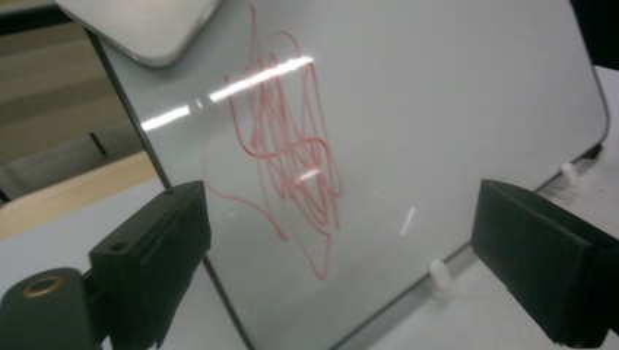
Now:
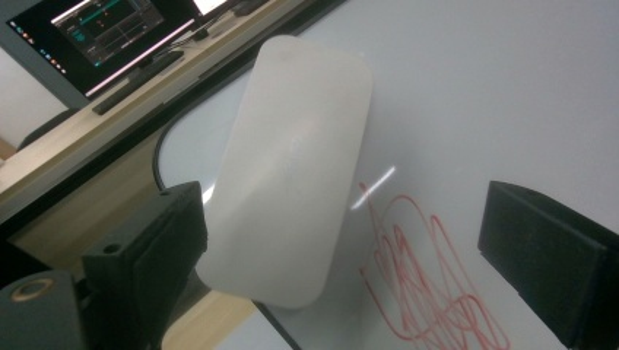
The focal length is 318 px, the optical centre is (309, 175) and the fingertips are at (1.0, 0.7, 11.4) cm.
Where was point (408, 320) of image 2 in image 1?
[258, 138]
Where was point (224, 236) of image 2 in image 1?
out of view
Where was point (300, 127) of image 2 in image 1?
out of view
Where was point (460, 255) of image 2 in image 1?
[323, 105]
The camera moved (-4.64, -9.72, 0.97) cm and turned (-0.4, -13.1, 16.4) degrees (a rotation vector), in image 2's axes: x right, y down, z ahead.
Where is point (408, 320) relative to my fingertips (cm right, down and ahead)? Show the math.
Same point in image 1: (258, 138)
Lens distortion: small
With the camera's turn undone = (258, 138) rotated by (0.4, 13.1, -16.4) degrees = (322, 142)
Parallax in y = 142 − 320 = -178 px
Pixels from centre = 142 − 175 = -33 px
Depth = (focal length × move down − pixels from centre × move ahead) ÷ parallax = (318 × (-9.72) − (-33) × 0.97) ÷ (-178) = (-3090.96 − (-32.01)) ÷ (-178) = -3058.95 ÷ (-178) = 17.2 cm
Right of the camera = (x − centre x) × depth ÷ focal length = (408 − 309) × 17.2 ÷ 318 = 5.4 cm
Down from the camera = (y − centre y) × depth ÷ focal length = (320 − 175) × 17.2 ÷ 318 = 7.8 cm
Offset = (right, down, depth) − fingertips = (5.4, 7.8, 17.2) − (1.0, 0.7, 11.4) = (4.4, 7.1, 5.8) cm
Between the fingers? no
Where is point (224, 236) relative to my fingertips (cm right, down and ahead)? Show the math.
Same point in image 1: out of view, so can't triangulate
Depth ≈ 16.7 cm
Right of the camera = (x − centre x) × depth ÷ focal length = (224 − 309) × 16.7 ÷ 318 = -4.5 cm
Down from the camera = (y − centre y) × depth ÷ focal length = (236 − 175) × 16.7 ÷ 318 = 3.2 cm
Offset = (right, down, depth) − fingertips = (-4.5, 3.2, 16.7) − (1.0, 0.7, 11.4) = (-5.5, 2.5, 5.3) cm
Between the fingers? no
